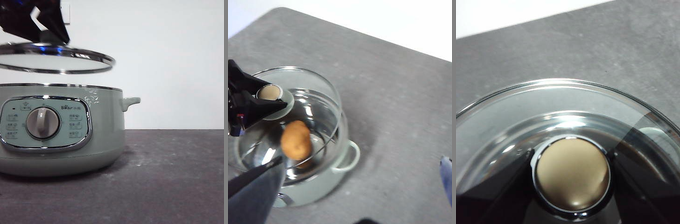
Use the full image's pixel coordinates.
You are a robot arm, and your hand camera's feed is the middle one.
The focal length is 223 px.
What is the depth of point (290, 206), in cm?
50.4
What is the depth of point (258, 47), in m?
0.818
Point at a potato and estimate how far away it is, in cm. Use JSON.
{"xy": [296, 140], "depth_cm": 48.4}
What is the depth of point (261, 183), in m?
0.101
